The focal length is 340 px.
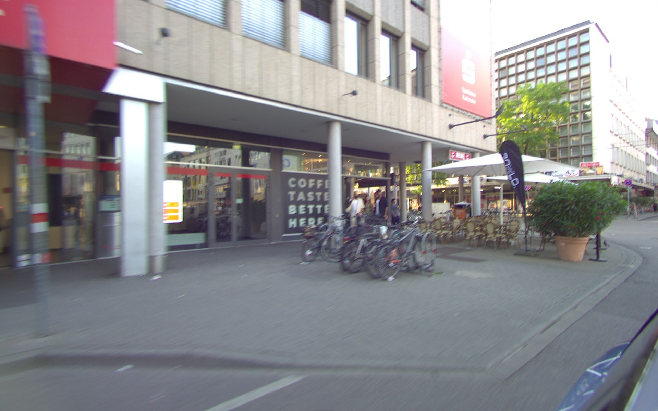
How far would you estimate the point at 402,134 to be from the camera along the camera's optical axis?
12.8 metres

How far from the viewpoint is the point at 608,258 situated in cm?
841

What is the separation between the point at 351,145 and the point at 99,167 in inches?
370

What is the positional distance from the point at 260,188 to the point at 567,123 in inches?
1332

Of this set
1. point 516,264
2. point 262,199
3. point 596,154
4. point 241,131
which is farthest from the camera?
point 596,154

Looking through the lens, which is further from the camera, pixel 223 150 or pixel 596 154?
pixel 596 154

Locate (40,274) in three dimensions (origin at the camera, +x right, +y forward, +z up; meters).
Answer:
(-5.61, 6.73, -1.39)

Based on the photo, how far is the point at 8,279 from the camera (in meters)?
6.33

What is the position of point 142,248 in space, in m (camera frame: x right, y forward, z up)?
(-3.64, 6.77, -0.89)

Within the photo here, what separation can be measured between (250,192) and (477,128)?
10811 millimetres

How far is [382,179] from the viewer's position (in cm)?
1731

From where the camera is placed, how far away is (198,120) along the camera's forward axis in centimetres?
1033

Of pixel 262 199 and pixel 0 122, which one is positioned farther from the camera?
pixel 262 199

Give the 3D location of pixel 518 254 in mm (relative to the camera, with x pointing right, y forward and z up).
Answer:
(5178, 9097, -1370)

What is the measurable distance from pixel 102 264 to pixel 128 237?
1.91m

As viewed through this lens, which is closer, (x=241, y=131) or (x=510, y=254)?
(x=510, y=254)

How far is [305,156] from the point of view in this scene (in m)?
15.3

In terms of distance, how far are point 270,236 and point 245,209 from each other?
284cm

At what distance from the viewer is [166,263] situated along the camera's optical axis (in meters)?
7.98

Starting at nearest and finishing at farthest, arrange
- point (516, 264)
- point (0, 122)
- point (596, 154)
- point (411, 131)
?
point (516, 264) < point (0, 122) < point (411, 131) < point (596, 154)

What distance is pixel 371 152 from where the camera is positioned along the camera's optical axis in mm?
15897

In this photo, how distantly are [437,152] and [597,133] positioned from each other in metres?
24.2

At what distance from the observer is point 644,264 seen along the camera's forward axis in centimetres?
775
